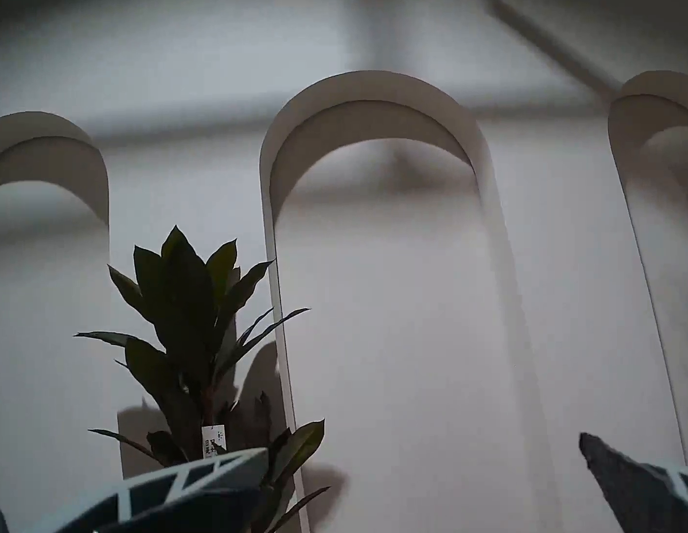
camera depth of the spot at x=640, y=392:
4.6 ft
camera depth of the spot at x=168, y=354:
3.9 ft
the spot at x=353, y=249 distance from viewpoint:
5.8 ft
the spot at x=168, y=129 distance from lens:
5.5 ft
nearer the camera, the spot at x=650, y=79 or the spot at x=552, y=497:
the spot at x=552, y=497
the spot at x=453, y=225 z-depth:
5.8 ft
